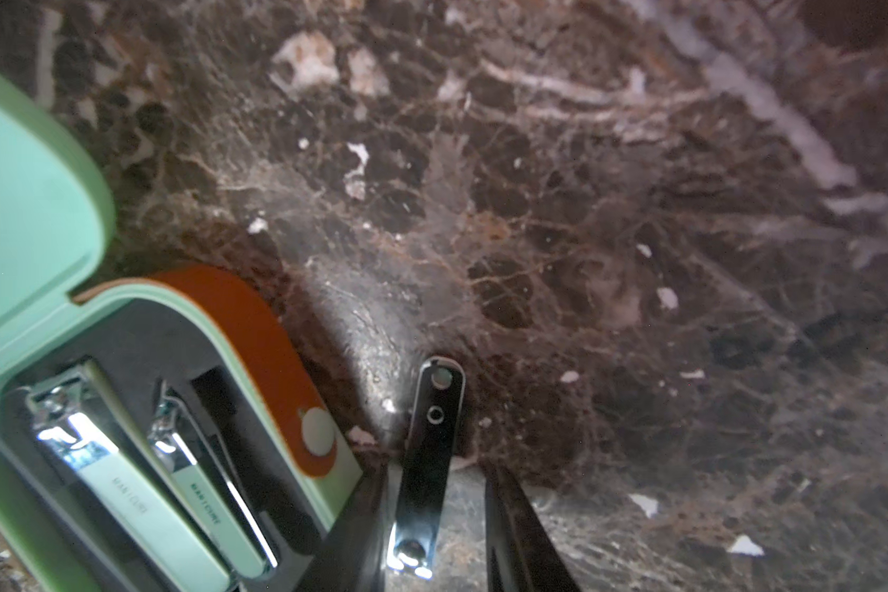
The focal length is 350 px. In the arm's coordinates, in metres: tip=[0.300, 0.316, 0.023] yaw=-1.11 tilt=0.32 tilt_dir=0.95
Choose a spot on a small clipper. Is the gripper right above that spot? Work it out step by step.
Small clipper: pixel (180, 445)
Where the gripper would land: (438, 478)
Error right in the picture ≈ -0.069 m
Error up in the picture ≈ 0.010 m
Picture right, in the arm's axes = (cos(yaw), sin(yaw)) = (cos(-1.11), sin(-1.11)) = (0.445, -0.896)
Picture up, in the arm's axes = (-sin(yaw), cos(yaw)) = (0.896, 0.445)
Move = error right * picture right + error up * picture up = -0.069 * (0.445, -0.896) + 0.010 * (0.896, 0.445) = (-0.022, 0.066) m
Target = tip + move = (0.300, 0.316) + (-0.022, 0.066) = (0.278, 0.382) m
Distance to move = sqrt((-0.022)^2 + 0.066^2) = 0.070 m
Lined up (within 0.02 m)? 0.070 >= 0.02, so no
